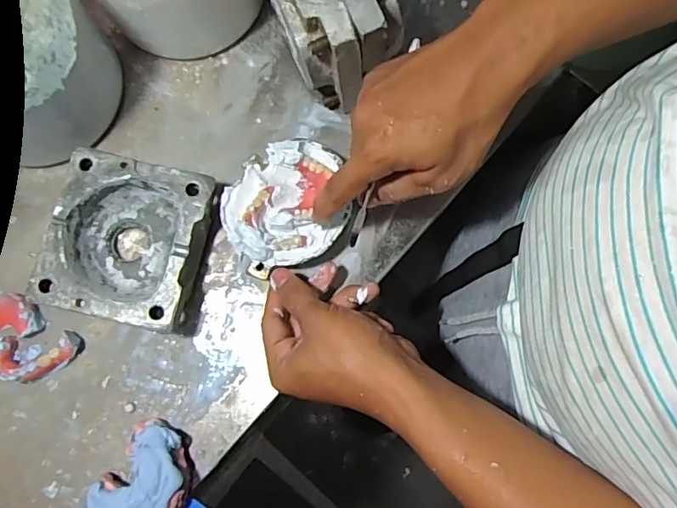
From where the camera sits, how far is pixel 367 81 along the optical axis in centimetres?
34.3

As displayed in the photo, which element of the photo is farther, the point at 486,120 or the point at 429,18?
the point at 429,18

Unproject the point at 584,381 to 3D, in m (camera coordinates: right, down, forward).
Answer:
(0.132, 0.069, 0.275)

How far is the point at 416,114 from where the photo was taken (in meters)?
0.311

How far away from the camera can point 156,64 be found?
0.464 meters

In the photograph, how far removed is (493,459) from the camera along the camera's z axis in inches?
11.77

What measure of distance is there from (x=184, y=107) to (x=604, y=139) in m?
0.341

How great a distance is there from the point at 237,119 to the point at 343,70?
0.123 metres

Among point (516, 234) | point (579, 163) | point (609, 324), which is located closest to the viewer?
point (609, 324)

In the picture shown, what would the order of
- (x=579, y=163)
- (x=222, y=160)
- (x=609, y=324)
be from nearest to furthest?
(x=609, y=324) → (x=579, y=163) → (x=222, y=160)

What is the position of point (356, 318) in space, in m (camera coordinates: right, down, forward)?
(0.012, 0.044, 0.351)

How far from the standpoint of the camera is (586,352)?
0.886 ft

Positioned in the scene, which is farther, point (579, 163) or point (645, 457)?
point (579, 163)

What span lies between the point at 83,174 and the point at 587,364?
14.89 inches

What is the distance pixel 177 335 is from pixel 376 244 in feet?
0.598

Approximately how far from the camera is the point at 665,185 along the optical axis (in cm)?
23.3

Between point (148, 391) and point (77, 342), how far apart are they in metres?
0.069

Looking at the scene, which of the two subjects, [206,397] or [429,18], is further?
[429,18]

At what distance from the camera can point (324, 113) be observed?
17.87 inches

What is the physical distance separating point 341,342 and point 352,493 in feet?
3.300

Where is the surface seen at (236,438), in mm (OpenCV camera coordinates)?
(-81, 147, 410)

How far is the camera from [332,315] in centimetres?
34.8

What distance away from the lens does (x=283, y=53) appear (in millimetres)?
467
